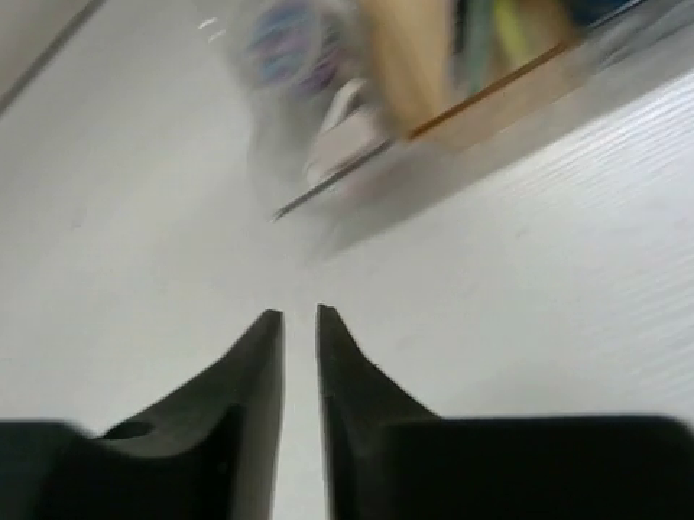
How far is pixel (480, 10) from me, looking through this camera? Report lengths in millimetres.

264 millimetres.

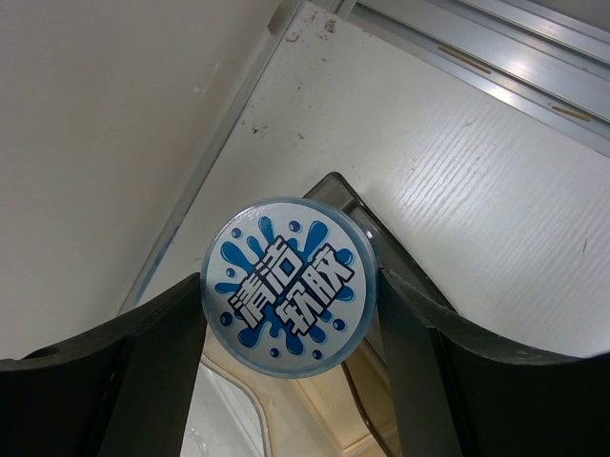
How far is pixel (551, 285) from me, looking through this camera? Report lengths in millimetres.

233 millimetres.

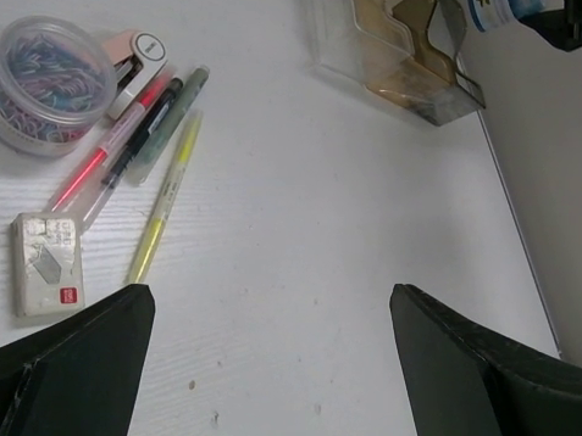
How far is pixel (298, 430) from me, looking through this camera? Report lengths in millimetres.

335 millimetres.

